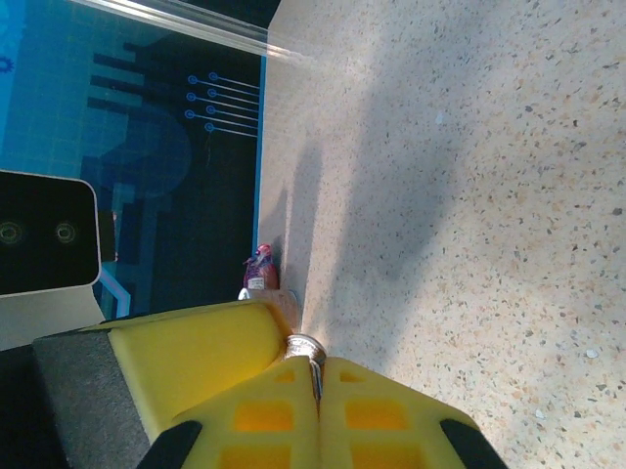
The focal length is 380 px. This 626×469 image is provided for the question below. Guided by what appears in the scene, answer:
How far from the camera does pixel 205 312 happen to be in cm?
9.6

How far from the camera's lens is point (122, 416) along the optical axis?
0.297 feet

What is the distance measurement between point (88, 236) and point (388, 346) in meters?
0.227

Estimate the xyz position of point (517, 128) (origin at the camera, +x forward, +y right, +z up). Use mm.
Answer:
(211, 113, 61)

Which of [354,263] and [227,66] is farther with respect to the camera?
[227,66]

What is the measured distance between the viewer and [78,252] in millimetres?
145

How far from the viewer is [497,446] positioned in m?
0.203

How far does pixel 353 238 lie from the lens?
1.204 ft

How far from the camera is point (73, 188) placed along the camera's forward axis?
146mm

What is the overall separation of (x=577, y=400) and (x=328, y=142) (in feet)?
1.126

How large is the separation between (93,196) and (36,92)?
2.147 feet

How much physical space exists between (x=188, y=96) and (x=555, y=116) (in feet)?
2.282

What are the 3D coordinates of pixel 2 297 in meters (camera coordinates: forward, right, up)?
(0.123, -0.101, -0.019)

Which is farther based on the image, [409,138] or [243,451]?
[409,138]

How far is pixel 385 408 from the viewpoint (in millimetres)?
71

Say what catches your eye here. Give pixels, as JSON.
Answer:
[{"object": "key", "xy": [307, 346]}]

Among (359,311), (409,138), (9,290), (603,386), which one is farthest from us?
(359,311)

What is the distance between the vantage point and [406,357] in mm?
279
